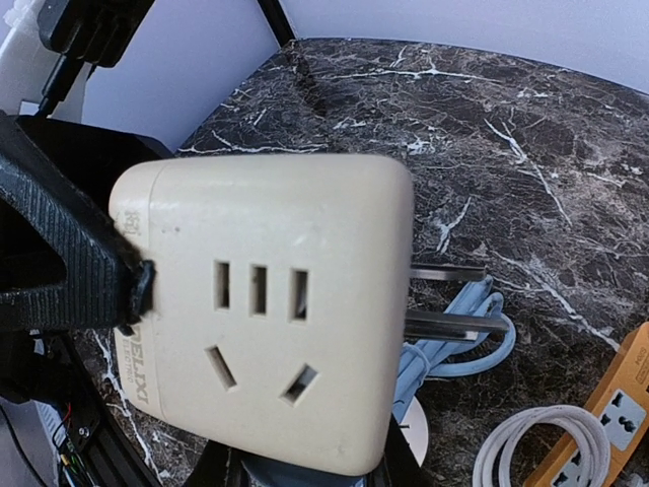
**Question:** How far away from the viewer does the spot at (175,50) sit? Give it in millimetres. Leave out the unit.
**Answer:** 526

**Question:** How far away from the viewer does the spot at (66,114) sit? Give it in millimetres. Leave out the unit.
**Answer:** 111

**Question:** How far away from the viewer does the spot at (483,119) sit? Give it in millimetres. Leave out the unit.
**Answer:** 367

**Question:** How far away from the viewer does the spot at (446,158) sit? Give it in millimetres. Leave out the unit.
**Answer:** 356

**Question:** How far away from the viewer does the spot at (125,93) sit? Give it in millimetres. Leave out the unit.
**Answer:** 485

